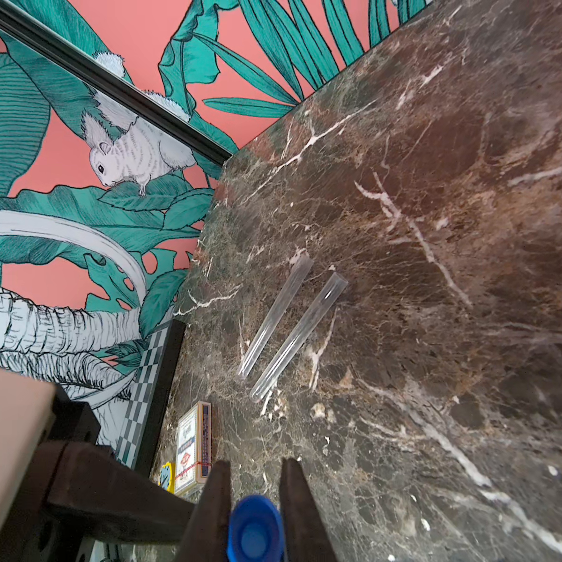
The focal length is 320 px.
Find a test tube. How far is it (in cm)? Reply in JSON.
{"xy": [336, 284], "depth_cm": 27.2}
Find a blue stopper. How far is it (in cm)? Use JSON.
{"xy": [255, 521], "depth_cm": 7.9}
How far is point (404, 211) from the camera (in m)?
0.250
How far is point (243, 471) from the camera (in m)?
0.310
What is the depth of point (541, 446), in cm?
14.3
